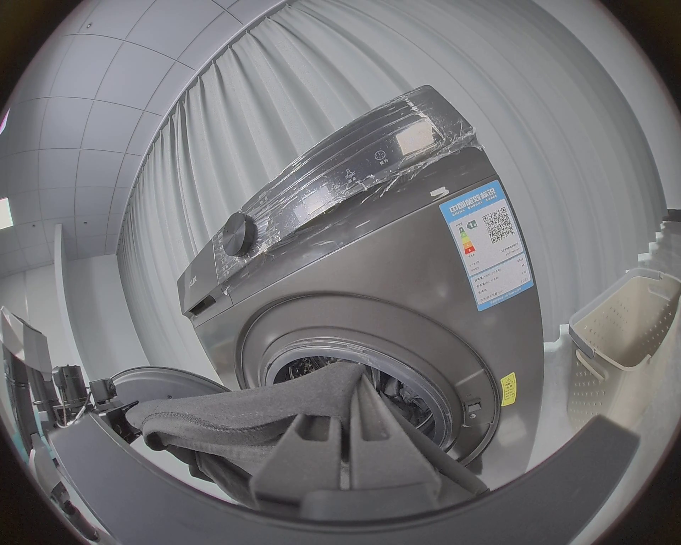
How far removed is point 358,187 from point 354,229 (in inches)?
1.56

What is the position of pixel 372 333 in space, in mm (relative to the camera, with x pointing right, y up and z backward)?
(37, -71, -204)

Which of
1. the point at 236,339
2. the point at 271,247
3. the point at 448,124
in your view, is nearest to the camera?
the point at 448,124

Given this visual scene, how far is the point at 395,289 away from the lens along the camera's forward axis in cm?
17.8

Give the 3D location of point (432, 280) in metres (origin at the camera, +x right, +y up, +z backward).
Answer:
(0.087, -0.008, -0.164)

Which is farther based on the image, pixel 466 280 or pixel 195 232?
pixel 195 232

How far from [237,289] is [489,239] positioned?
1.034 ft

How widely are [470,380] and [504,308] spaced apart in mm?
96

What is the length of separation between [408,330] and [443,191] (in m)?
0.144

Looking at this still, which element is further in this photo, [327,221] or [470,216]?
[327,221]

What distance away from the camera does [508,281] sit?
13.7 centimetres

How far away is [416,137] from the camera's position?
0.138 meters

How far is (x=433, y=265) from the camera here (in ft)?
0.528

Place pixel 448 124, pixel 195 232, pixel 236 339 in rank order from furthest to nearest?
1. pixel 195 232
2. pixel 236 339
3. pixel 448 124

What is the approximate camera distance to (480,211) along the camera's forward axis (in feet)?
0.449

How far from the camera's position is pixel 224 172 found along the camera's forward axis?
2.902ft

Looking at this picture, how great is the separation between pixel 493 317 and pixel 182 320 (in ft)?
6.266

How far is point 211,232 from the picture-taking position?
3.173 feet

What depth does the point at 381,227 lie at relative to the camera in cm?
17.0

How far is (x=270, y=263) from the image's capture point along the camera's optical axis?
0.720ft

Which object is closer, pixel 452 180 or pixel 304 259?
pixel 452 180

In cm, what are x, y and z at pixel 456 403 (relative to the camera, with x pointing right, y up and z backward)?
(14.8, -16.7, -17.9)

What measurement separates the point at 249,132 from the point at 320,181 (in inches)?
40.74
